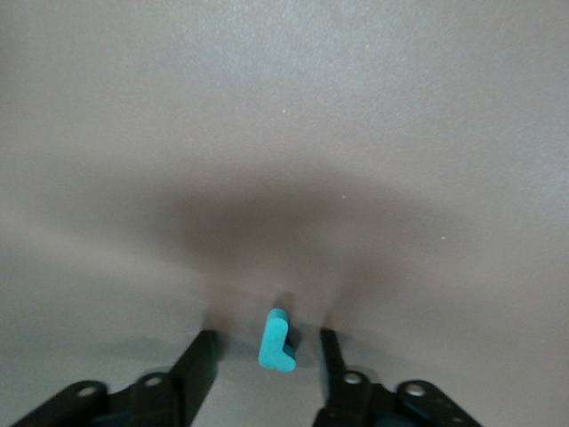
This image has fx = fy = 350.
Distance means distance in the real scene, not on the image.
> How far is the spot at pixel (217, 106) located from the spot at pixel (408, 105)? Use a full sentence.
The actual distance between the spot at pixel (217, 106) and the spot at pixel (408, 105) is close to 7.0cm.
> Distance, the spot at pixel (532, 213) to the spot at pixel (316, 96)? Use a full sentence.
Between the spot at pixel (532, 213) and the spot at pixel (316, 96), the distance is 9.8cm.
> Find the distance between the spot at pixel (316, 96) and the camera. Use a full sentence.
The distance between the lens and the spot at pixel (316, 96) is 12.4cm.
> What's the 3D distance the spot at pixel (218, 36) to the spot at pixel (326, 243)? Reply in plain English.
Straight-line distance, the spot at pixel (218, 36) to the spot at pixel (326, 243): 8.6cm.
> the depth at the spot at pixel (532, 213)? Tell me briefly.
The spot at pixel (532, 213) is at a depth of 13.7cm.
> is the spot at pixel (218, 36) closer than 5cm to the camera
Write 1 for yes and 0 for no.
0
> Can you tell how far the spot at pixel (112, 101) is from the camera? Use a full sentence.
The z-distance from the camera to the spot at pixel (112, 101) is 12.4cm.
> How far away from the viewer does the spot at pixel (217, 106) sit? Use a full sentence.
In camera coordinates, the spot at pixel (217, 106) has a depth of 12.5cm.
